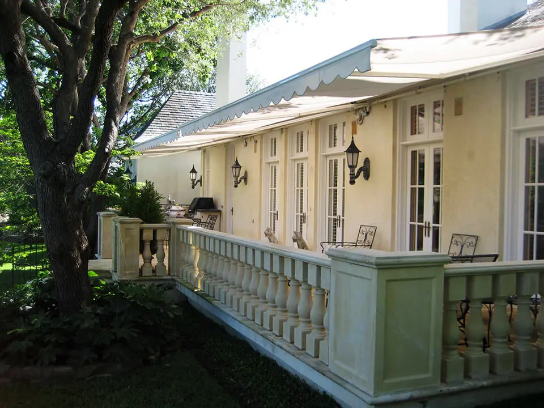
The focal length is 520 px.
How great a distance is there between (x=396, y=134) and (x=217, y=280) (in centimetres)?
367

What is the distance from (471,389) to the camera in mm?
3402

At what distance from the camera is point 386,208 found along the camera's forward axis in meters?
8.06

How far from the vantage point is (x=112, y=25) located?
5164 millimetres

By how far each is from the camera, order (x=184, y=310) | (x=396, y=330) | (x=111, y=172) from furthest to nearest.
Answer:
(x=111, y=172)
(x=184, y=310)
(x=396, y=330)

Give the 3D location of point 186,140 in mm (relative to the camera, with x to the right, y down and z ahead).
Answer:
(-1965, -1456, 11938)

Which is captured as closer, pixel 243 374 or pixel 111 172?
pixel 243 374

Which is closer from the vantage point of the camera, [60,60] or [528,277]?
[528,277]

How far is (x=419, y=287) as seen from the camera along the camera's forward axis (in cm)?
322

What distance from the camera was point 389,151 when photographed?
315 inches

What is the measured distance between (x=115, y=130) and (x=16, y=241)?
25.2 ft

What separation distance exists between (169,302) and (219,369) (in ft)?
3.75

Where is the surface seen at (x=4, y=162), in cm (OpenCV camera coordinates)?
(-564, -87, 1093)

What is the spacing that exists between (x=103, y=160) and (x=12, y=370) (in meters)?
2.11

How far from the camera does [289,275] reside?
170 inches

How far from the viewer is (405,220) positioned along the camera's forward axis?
310 inches

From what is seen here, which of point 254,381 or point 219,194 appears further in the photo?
point 219,194

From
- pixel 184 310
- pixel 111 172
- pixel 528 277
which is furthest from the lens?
pixel 111 172

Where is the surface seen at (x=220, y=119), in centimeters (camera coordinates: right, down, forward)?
(-70, -115, 711)

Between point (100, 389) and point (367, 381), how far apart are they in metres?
2.43

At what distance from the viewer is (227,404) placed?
13.2 feet

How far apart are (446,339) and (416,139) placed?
470 cm

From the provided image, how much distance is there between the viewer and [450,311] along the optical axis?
348 centimetres
